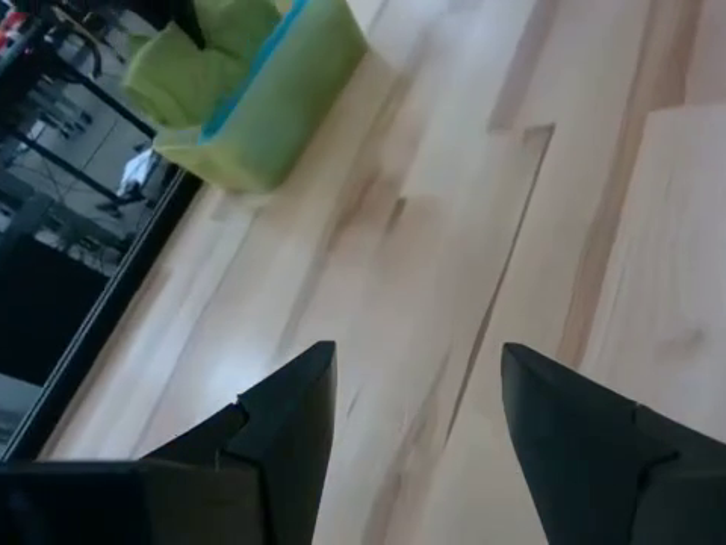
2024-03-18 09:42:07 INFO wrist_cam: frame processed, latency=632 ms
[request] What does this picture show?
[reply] It shows a dark two-fingered gripper above a light wooden surface, with a green container near the top left.
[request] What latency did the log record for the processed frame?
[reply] The log recorded a latency of 632 ms.
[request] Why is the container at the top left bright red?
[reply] It's green, not red.
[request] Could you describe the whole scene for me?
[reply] Two dark gripper fingers reach in from the bottom over a pale wooden surface with visible planks and grain. A green container with a blue strip along its rim and green material inside sits near the upper left. Beyond the dark edge on the left is a dim, cluttered background.
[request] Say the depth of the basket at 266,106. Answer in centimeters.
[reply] 36.3 cm
